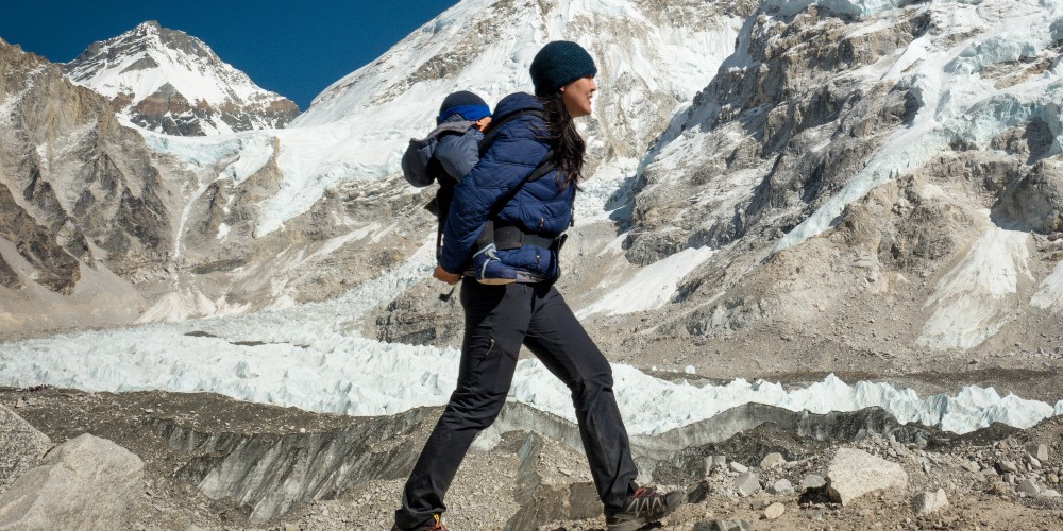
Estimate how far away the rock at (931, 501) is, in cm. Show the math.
Opposite edges: (914, 506), (947, 498)
Actual size ≈ 17.9 cm
Size in the image = √((947 - 914)² + (506 - 498)²) = 34 px
Focal length ≈ 950 px
Depth = focal length × actual size / size in the image = 950 × 17.9 / 34 = 500.1 cm
